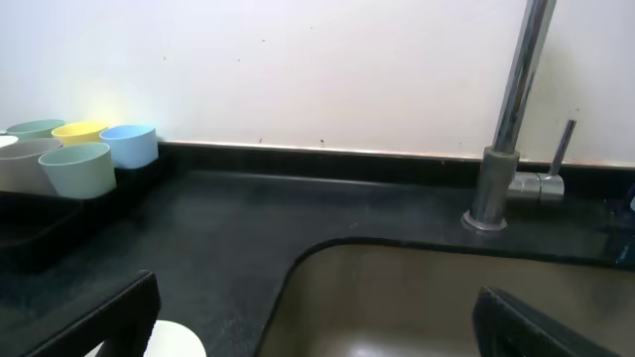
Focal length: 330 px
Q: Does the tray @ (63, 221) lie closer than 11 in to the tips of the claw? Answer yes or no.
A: no
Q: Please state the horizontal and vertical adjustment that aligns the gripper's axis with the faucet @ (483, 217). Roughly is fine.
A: In the gripper's frame, pointing the fingers straight at the faucet @ (483, 217) calls for a shift of 7 in to the right and 5 in down.
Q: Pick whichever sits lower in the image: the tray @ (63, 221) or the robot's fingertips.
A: The robot's fingertips are lower in the image.
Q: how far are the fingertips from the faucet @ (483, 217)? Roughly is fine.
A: Measured at the fingertips, my distance to the faucet @ (483, 217) is 13 in.
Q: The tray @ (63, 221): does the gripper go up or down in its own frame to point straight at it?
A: In gripper coordinates, the vertical direction toward the tray @ (63, 221) is down.
